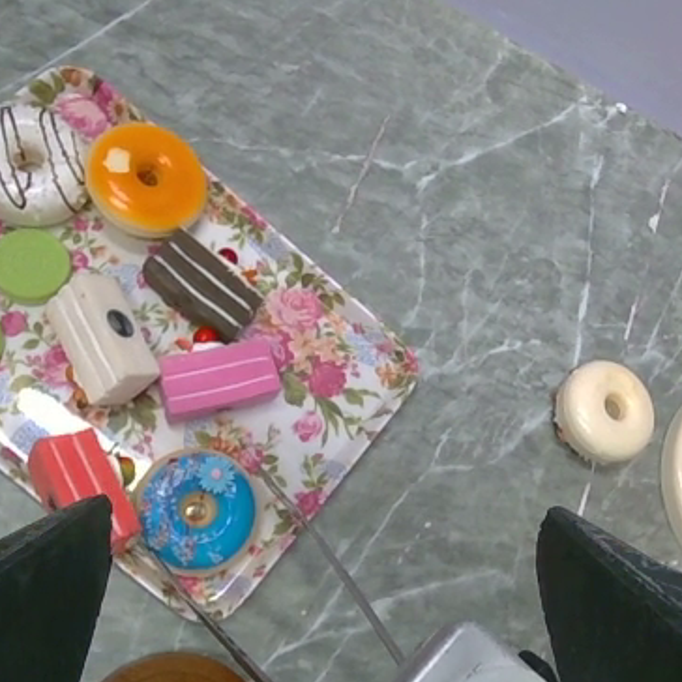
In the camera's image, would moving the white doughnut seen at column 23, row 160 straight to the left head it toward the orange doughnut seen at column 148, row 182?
No.

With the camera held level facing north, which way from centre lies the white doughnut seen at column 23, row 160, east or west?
West.

